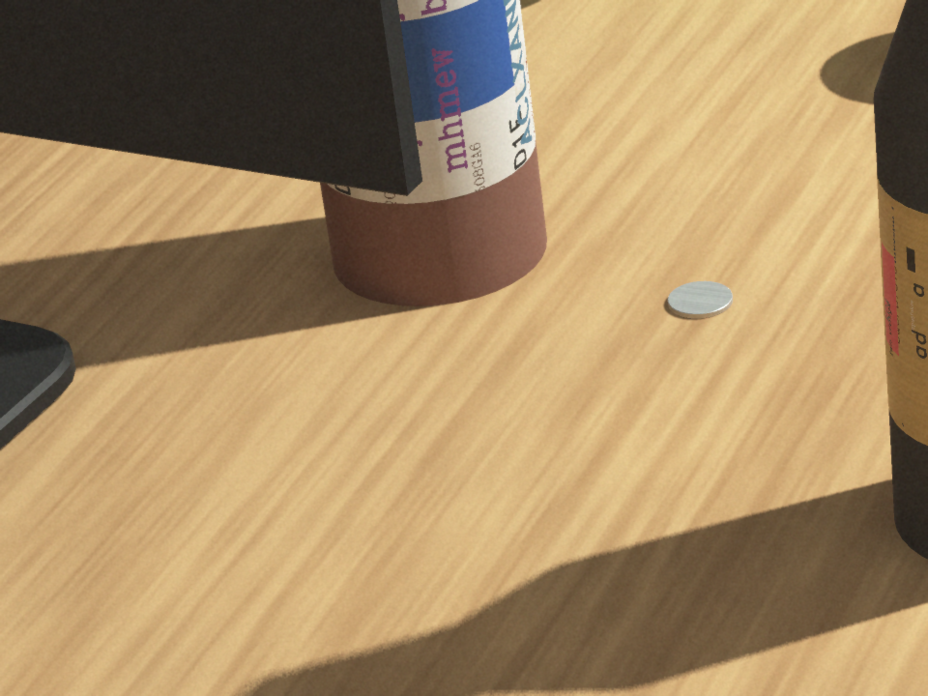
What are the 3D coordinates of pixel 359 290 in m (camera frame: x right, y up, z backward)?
(-0.036, 0.020, -1.013)

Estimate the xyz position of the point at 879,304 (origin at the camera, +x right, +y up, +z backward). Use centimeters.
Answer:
(13.7, 1.4, -96.9)

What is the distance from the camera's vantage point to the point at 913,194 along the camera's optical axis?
2.569 feet

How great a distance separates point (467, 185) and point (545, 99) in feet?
0.508

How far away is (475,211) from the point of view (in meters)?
0.988

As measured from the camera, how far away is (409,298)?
1.002 m

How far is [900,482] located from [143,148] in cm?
23.6

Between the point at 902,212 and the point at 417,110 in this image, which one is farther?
the point at 417,110

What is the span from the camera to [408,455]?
92.4cm

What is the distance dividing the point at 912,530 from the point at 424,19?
236mm

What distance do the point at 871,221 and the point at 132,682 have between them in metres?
0.326

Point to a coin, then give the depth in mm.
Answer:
[700,300], 981 mm

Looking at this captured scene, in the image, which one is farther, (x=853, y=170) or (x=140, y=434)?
(x=853, y=170)

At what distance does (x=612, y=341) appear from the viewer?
0.968 meters

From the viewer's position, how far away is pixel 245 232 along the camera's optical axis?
1.063 m

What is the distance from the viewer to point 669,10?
1184 mm

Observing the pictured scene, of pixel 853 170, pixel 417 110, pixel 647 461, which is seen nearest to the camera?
pixel 647 461

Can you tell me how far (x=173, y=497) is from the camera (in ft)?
3.015
